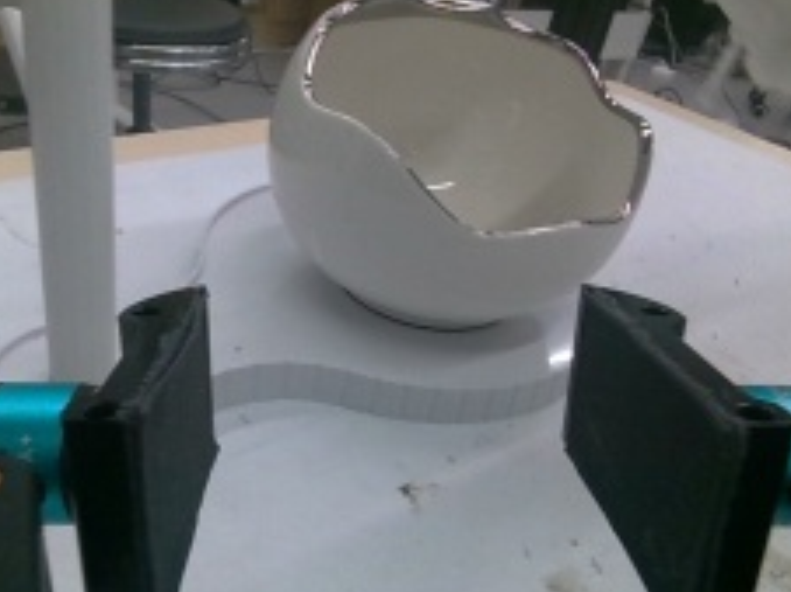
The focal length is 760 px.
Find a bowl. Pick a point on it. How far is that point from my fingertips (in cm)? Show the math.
Where the fingertips would meet: pixel (391, 390), depth ≈ 11.4 cm
Bowl: pixel (463, 152), depth ≈ 33.0 cm
Ahead = object depth - fingertip depth = 33.0 - 11.4 = 21.6 cm
Right of the fingertips ≈ 5.0 cm
Down from the fingertips ≈ -8.9 cm
Distance = sqrt(ahead^2 + right^2 + down^2) = sqrt(21.6^2 + 5.0^2 + (-8.9)^2) = 23.9 cm
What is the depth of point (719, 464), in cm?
7.4
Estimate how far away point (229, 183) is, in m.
0.393
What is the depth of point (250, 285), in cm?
29.6
